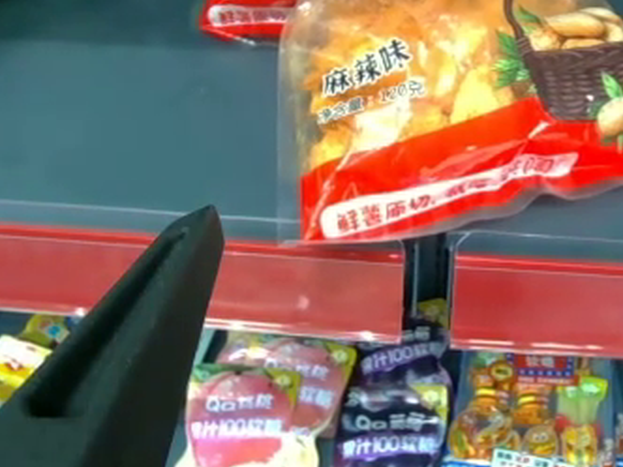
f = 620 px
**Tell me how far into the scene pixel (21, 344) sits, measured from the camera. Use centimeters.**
62.4 centimeters.

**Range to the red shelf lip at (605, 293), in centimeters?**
Roughly 22.1 centimeters from the viewpoint.

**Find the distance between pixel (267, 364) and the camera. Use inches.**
About 23.7 inches.

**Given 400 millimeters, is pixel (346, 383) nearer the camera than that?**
No

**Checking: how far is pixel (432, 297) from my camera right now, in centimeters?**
I'd say 24.9 centimeters.

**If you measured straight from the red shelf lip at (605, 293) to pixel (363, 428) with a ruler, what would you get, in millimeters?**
I get 384 millimeters.

